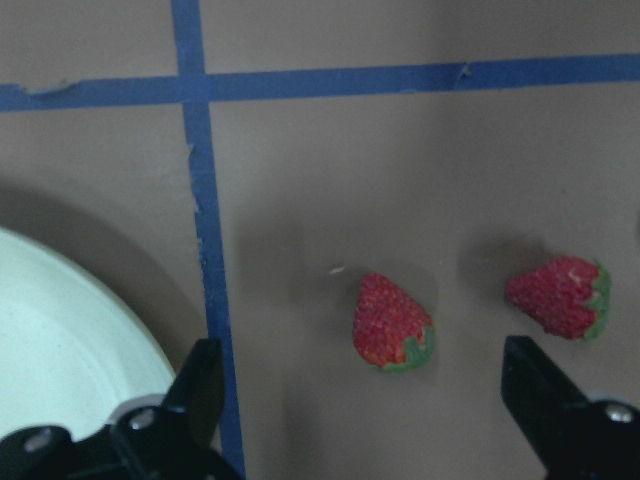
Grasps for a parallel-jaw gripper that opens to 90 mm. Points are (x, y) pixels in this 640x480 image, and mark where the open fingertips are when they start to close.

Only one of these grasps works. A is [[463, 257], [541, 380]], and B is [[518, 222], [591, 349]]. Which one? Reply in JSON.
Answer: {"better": "B", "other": "slips"}

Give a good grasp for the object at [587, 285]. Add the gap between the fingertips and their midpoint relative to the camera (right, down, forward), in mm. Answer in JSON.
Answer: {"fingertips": [[511, 337], [603, 235]], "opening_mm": 54, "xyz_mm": [92, 20, 189]}

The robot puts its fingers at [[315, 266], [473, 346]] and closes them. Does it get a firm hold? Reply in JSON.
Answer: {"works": true}

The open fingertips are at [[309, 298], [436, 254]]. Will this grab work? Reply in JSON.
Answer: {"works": false, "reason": "slips"}

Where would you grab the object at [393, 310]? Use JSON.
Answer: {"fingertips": [[325, 340], [450, 300]]}

